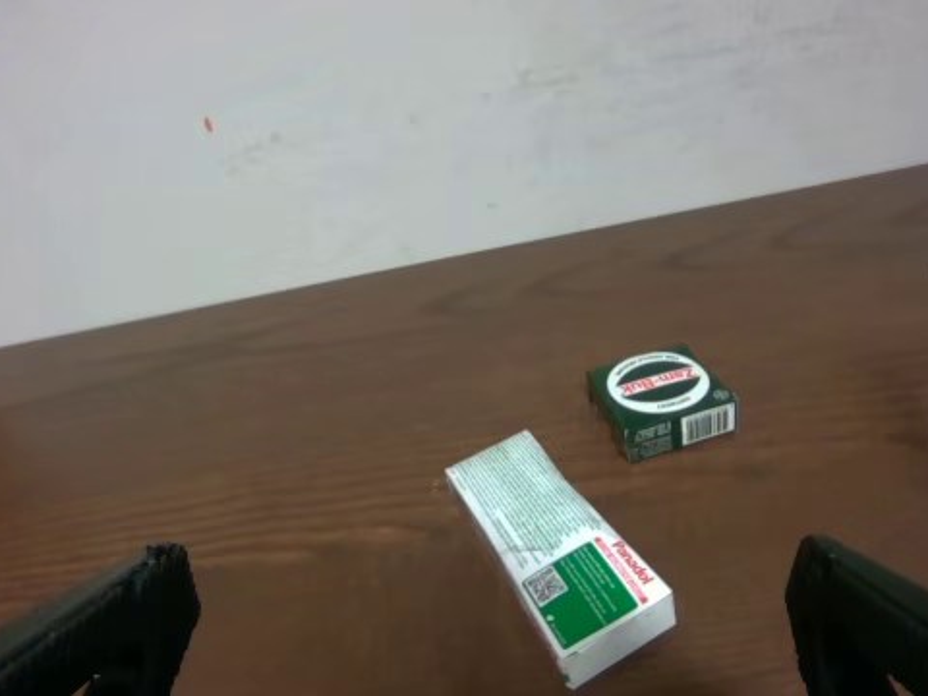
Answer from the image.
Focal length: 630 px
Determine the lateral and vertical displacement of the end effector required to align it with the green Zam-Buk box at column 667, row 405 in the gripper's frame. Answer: right 0.103 m, down 0.102 m
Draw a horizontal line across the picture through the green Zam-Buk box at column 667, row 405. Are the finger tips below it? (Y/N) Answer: Y
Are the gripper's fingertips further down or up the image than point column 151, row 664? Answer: up
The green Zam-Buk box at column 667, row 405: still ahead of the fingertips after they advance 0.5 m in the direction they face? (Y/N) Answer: N
